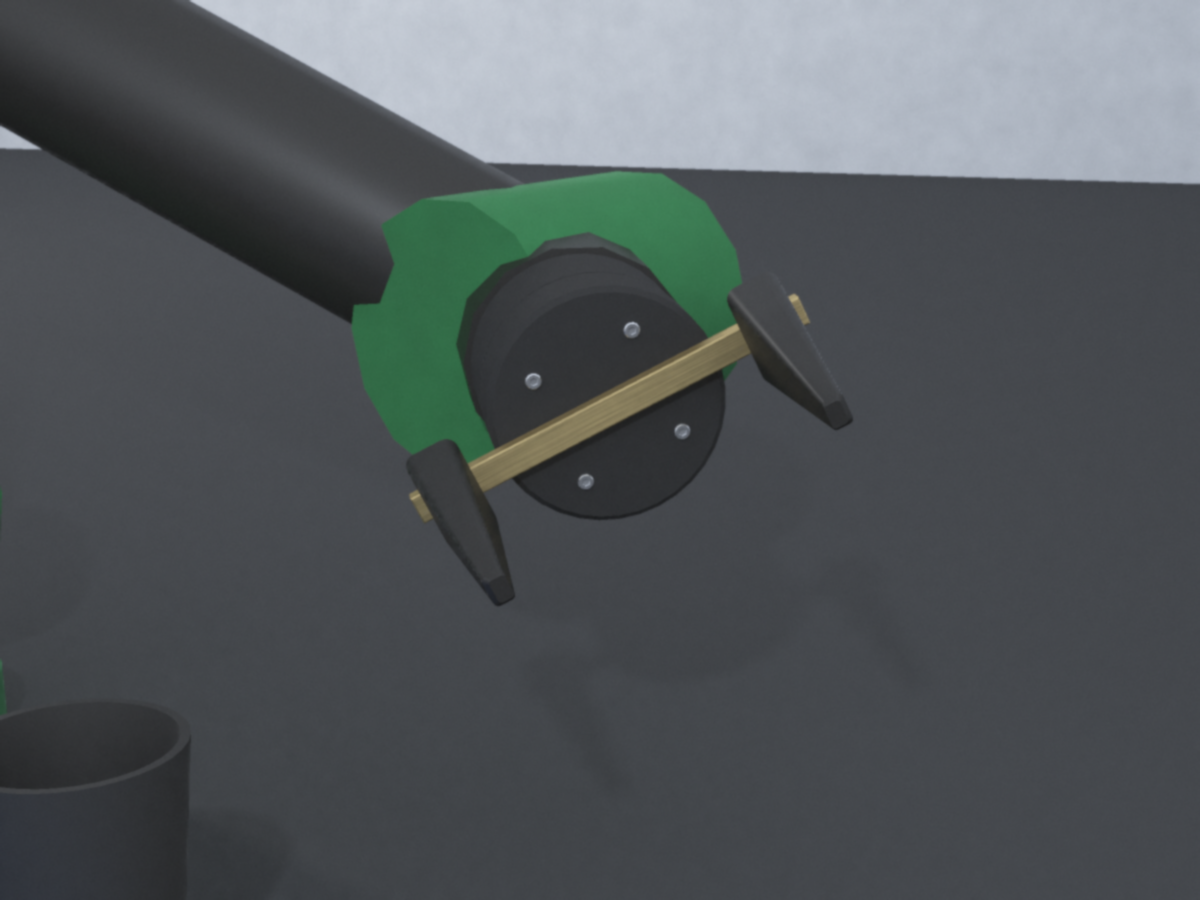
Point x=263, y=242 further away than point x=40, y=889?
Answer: Yes.
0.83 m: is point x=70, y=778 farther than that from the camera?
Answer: No.
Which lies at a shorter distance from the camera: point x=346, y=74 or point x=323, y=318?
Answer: Point x=323, y=318, I think.
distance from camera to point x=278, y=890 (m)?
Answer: It's 0.666 m away.
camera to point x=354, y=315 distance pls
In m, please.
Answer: Its depth is about 0.689 m.
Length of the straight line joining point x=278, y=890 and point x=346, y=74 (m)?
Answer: Roughly 2.956 m in a straight line.
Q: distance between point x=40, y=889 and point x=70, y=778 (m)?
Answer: Approximately 0.059 m.
